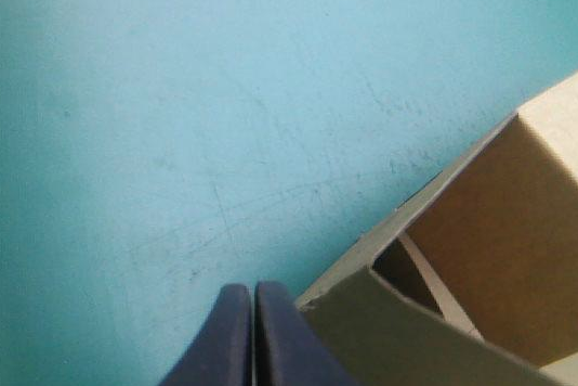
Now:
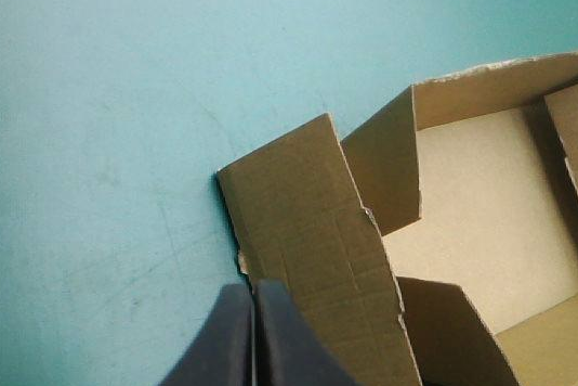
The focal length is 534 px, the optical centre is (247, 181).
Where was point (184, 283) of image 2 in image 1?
[237, 256]
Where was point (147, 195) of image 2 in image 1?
[201, 177]
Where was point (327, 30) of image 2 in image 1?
[370, 15]
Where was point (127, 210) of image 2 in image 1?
[183, 191]
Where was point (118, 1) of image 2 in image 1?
[170, 2]
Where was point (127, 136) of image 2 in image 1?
[181, 124]
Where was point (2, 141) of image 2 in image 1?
[74, 133]
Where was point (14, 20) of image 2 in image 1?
[80, 26]
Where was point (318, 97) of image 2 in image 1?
[363, 77]
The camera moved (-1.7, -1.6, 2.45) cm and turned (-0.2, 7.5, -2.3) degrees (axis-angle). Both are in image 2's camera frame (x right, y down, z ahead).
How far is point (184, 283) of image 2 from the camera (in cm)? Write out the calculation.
In image 1: (237, 256)
Lens distortion: small
Without the rotation = (237, 256) rotated by (0.2, -7.5, 2.3) degrees = (164, 253)
Shift in y = 253 - 283 = -30 px
Pixels from centre = 253 - 181 = 72 px
Depth = (focal length × move down - pixels from centre × move ahead) / shift = (534 × (-1.6) - 72 × 2.45) / (-30) = (-854.4 - 176.4) / (-30) = -1030.8 / (-30) = 34.4 cm
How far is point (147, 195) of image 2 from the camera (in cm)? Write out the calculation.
In image 1: (201, 177)
Lens distortion: small
Without the rotation = (201, 177) rotated by (0.2, -7.5, 2.3) degrees = (130, 172)
Shift in y = 172 - 195 = -23 px
Pixels from centre = 172 - 181 = -9 px
Depth = (focal length × move down - pixels from centre × move ahead) / shift = (534 × (-1.6) - (-9) × 2.45) / (-23) = (-854.4 - (-22.05)) / (-23) = -832.35 / (-23) = 36.2 cm
